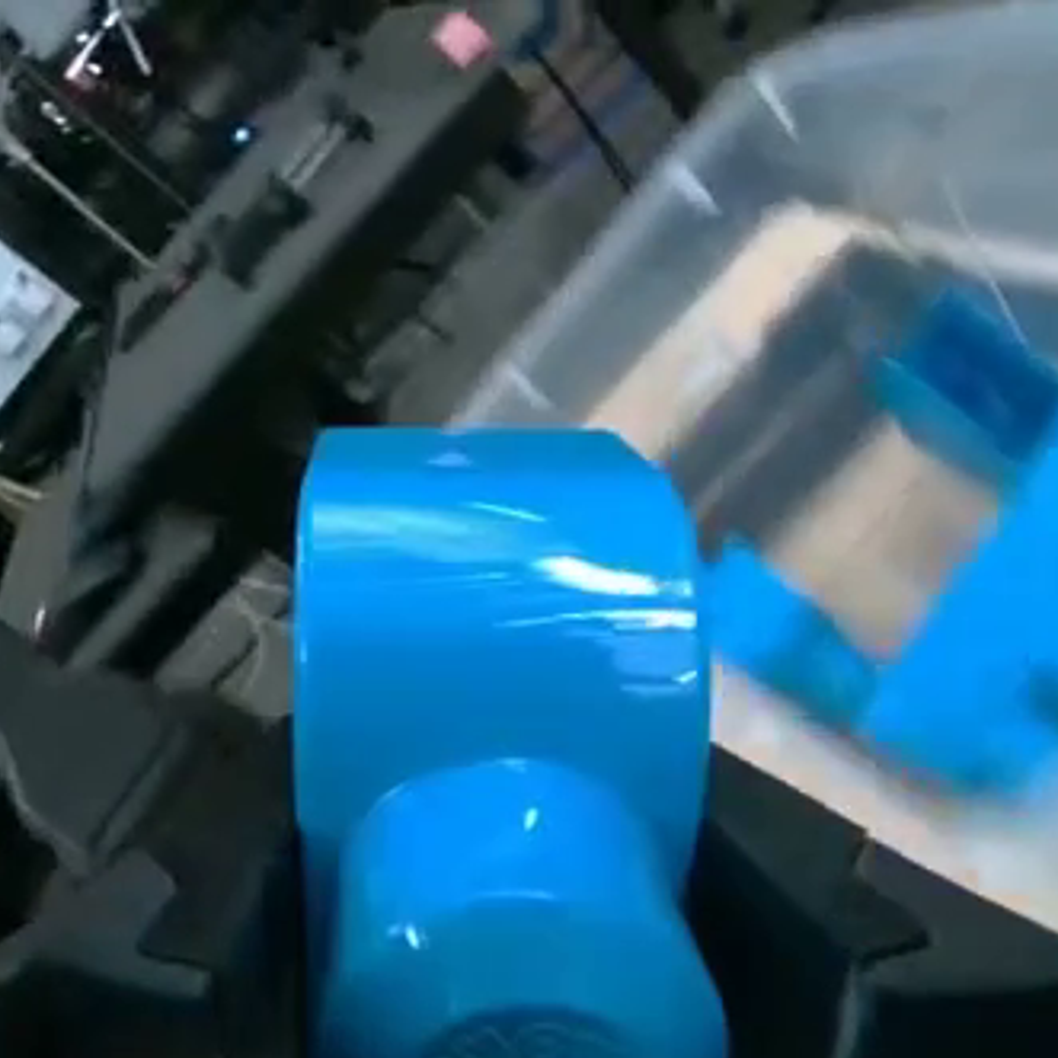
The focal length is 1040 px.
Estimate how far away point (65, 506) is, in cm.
115.9
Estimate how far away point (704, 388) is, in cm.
39.1
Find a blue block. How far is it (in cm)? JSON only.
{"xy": [509, 752], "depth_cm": 7.9}
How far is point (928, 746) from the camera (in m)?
0.298
